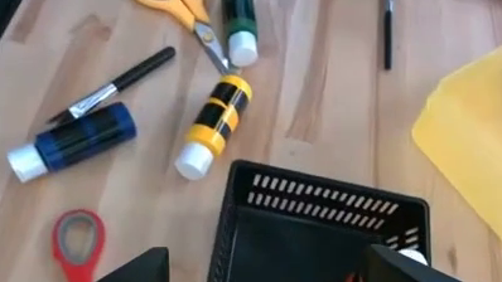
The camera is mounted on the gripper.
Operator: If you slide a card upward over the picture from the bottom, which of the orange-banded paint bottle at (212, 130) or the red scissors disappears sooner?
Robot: the red scissors
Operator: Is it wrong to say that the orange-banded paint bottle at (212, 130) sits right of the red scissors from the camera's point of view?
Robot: no
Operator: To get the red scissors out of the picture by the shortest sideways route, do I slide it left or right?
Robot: left
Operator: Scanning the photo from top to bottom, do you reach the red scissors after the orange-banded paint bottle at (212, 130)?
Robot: yes
